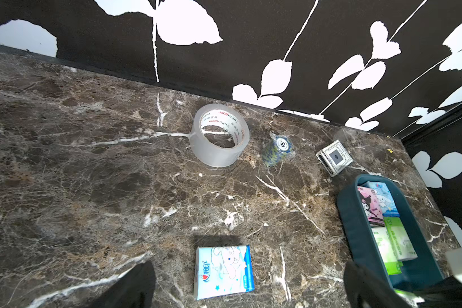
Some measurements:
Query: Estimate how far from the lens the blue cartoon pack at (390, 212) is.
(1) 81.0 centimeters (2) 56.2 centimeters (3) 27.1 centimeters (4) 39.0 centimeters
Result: 4
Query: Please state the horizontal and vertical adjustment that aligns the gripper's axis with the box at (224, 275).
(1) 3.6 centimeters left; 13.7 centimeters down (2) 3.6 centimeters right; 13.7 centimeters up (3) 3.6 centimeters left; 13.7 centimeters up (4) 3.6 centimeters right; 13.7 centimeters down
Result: 1
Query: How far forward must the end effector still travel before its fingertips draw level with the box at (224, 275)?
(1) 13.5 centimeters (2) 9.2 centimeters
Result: 2
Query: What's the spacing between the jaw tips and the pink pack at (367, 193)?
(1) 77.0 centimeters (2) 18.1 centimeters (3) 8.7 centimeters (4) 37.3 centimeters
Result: 4
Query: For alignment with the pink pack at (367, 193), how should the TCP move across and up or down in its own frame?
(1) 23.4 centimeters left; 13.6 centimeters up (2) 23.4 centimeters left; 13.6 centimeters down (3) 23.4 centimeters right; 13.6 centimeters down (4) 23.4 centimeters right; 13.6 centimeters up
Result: 3
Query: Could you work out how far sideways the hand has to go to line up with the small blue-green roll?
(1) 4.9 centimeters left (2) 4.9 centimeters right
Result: 2
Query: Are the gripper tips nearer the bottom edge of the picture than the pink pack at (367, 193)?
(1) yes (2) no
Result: 1
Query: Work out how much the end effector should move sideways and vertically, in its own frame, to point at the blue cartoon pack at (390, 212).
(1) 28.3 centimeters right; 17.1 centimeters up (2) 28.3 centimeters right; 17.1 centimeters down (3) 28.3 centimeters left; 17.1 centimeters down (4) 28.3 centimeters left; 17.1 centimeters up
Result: 2
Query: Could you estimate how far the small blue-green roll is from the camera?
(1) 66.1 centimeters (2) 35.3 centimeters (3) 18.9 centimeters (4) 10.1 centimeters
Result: 2
